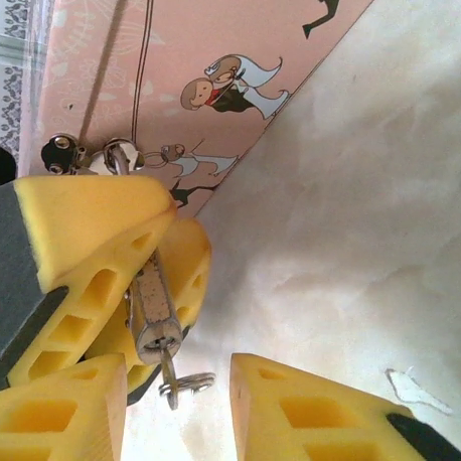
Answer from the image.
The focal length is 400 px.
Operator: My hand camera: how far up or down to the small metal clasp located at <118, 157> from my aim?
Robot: Up: 2.9 centimeters
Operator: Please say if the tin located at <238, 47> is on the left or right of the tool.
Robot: Right
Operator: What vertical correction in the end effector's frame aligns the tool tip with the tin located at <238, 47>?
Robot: Up: 6.8 centimeters
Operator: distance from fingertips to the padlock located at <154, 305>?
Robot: 2.2 centimeters
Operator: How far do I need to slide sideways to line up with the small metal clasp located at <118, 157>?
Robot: Left: 2.2 centimeters
